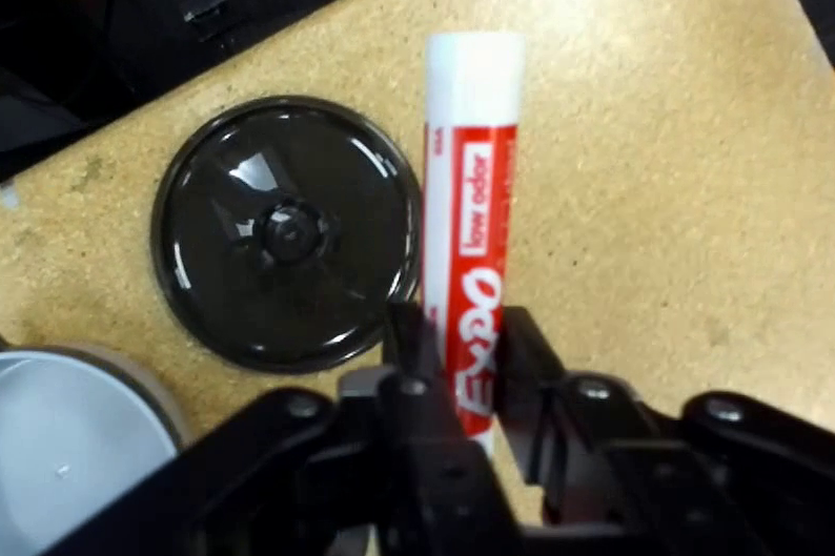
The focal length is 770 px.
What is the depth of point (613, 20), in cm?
35.4
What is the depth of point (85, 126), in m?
1.026
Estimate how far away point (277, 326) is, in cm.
34.4
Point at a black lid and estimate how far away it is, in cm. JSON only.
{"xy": [288, 199], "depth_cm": 33.7}
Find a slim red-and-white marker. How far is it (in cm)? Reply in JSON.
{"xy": [475, 59], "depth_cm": 16.3}
